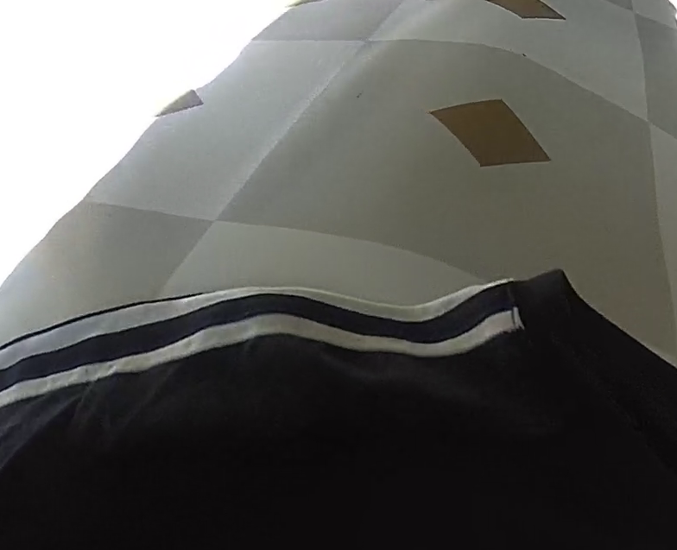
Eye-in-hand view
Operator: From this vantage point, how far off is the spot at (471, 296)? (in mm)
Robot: 181 mm.
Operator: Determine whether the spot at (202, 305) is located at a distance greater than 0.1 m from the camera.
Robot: Yes.
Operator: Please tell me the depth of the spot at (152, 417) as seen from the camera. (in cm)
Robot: 14.8 cm.
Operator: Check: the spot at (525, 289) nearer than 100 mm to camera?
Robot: No.
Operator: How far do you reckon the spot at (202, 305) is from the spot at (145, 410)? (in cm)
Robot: 4.1 cm.
